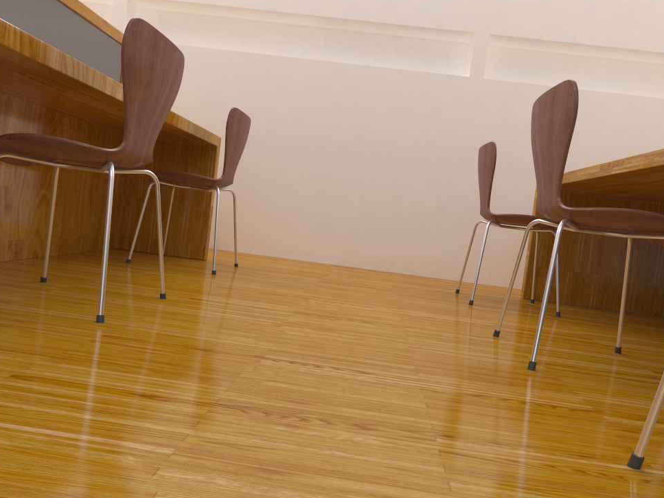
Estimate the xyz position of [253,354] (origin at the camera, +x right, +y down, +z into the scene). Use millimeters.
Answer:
(-160, 215, 1237)

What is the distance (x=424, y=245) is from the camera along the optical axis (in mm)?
3657

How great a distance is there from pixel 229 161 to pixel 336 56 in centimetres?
160

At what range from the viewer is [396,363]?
1.32 metres

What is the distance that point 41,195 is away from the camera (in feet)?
7.46

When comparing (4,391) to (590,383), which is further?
(590,383)

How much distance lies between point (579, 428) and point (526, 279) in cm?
211

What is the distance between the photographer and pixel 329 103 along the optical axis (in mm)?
3653

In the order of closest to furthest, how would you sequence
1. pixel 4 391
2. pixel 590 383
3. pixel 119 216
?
pixel 4 391 → pixel 590 383 → pixel 119 216

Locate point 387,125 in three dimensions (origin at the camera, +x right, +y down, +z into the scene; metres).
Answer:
(0.33, -0.74, 3.64)

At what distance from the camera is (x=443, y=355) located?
1464mm

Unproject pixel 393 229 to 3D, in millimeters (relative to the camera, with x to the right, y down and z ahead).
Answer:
(368, -120, 3664)

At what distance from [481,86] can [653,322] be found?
164 centimetres

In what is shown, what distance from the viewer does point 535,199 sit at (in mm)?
3047

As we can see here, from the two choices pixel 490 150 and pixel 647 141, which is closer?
pixel 490 150

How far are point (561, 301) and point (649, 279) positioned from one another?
1.45 feet

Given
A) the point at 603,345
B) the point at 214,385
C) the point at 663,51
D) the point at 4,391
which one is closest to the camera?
the point at 4,391

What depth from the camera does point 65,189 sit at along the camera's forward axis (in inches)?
96.2

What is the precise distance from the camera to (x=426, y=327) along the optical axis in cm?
183

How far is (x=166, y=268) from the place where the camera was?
2.48 m

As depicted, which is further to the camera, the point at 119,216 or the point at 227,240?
the point at 227,240

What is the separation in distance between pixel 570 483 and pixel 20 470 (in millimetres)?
649

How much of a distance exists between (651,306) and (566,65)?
5.28ft
